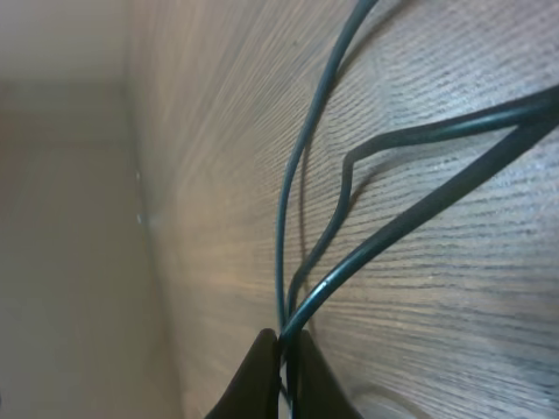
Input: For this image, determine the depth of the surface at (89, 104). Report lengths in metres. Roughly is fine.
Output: The camera is 0.68 m from the surface at (89, 104).
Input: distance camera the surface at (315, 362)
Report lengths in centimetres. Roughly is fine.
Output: Somewhere near 7 cm.
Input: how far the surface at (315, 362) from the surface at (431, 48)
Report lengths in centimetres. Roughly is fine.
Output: My estimate is 8 cm.
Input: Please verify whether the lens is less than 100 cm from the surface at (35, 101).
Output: Yep.
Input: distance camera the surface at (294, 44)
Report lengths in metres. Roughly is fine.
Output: Estimated at 0.16 m.
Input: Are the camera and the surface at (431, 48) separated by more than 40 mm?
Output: Yep.
